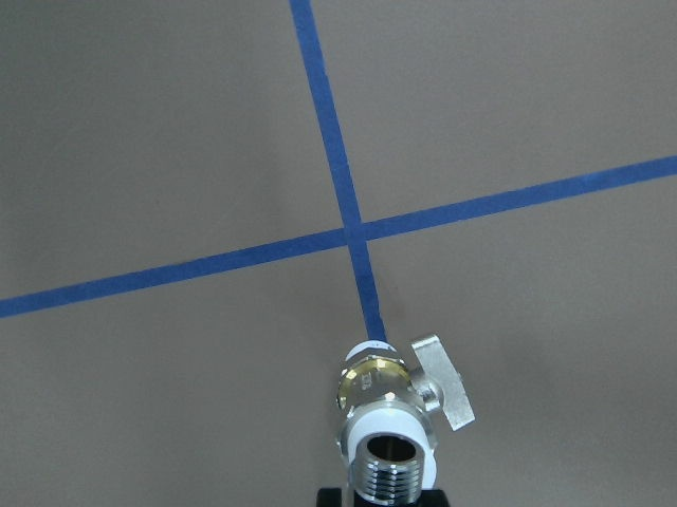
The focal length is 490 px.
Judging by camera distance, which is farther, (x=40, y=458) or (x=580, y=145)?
(x=40, y=458)

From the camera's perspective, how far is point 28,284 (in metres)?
0.268

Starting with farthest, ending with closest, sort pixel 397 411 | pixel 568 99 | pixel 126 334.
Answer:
pixel 126 334 > pixel 568 99 > pixel 397 411

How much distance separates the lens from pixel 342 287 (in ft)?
0.873

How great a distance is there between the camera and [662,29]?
0.238 m

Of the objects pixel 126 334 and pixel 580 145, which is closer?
pixel 580 145

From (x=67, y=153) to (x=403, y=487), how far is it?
0.227 m

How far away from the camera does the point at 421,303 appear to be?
26.7 centimetres

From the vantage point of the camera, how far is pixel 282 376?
10.90 inches

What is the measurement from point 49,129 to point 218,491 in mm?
225

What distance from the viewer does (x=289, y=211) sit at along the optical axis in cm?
25.8

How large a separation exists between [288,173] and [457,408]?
141 mm

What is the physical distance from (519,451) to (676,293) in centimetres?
12.3

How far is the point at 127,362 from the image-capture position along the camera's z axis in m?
0.276

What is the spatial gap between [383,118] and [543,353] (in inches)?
6.14

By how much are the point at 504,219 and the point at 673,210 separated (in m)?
0.088

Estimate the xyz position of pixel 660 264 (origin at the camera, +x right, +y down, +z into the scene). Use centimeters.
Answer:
(17.2, 0.7, 26.1)

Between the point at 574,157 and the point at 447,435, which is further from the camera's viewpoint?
the point at 447,435

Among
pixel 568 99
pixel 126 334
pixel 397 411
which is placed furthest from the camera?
pixel 126 334

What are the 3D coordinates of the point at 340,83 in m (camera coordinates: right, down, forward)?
(0.001, -0.085, 0.245)

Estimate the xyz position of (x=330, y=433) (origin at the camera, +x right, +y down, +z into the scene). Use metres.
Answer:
(-0.005, 0.106, 0.283)

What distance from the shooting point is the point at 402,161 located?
25.2cm

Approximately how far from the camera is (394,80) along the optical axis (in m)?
0.245
